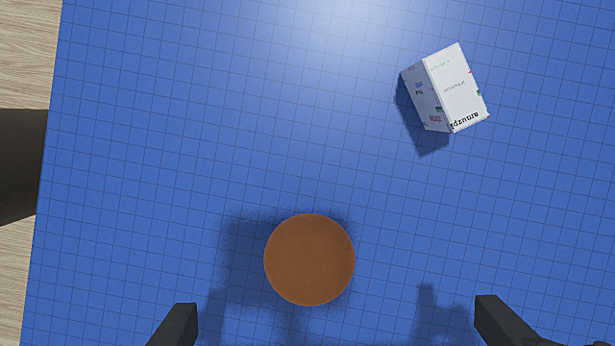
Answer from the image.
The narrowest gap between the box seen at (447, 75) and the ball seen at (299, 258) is 6.1 centimetres.
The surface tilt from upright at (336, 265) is 54 degrees.
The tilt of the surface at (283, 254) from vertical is 52 degrees.
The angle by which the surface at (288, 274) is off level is 24 degrees.
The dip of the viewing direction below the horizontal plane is 83 degrees.
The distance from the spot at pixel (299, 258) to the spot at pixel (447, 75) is 9.6 centimetres.
